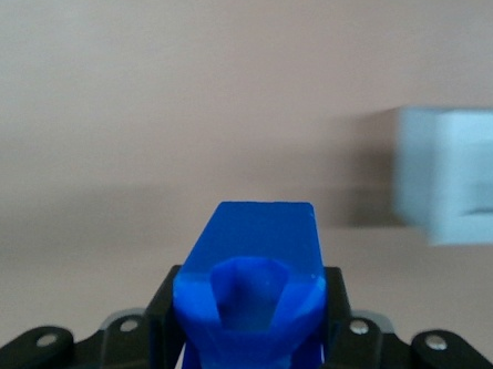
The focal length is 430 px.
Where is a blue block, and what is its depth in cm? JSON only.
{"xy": [481, 175], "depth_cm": 30.1}
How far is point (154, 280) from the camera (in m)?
0.353
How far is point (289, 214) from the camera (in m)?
0.186
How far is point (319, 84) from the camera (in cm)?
34.9
